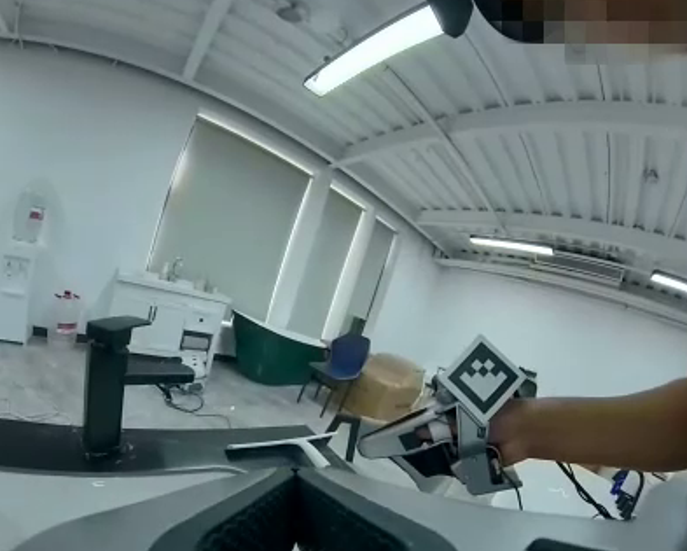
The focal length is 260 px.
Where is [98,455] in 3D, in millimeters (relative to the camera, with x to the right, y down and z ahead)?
(-314, 219, 198)

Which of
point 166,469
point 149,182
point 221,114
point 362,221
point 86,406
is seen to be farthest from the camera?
point 362,221

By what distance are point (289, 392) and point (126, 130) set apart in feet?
10.415

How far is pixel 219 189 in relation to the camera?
2.750 metres

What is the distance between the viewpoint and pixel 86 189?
1774 mm

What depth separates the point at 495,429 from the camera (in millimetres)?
230

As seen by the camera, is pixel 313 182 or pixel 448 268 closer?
pixel 313 182

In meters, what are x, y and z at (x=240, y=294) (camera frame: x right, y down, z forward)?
(-1.239, 0.204, 3.036)

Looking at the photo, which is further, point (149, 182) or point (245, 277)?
point (245, 277)

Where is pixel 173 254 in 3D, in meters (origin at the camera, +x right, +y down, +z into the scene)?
(-1.757, -0.291, 2.471)

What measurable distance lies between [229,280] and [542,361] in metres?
4.933

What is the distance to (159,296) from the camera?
188.8cm

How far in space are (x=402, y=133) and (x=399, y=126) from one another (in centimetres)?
9.4

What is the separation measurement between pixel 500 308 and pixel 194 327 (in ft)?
16.018

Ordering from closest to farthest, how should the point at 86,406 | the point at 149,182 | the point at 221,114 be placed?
the point at 86,406, the point at 149,182, the point at 221,114

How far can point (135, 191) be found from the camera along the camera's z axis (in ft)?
6.920

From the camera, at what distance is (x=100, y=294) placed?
190.8 cm

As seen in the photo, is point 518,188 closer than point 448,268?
Yes

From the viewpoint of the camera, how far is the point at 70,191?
5.469 ft

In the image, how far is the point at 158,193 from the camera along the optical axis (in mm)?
2270

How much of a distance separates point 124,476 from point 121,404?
9.7 cm

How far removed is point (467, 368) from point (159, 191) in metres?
2.965

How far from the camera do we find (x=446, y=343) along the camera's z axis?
16.504 feet
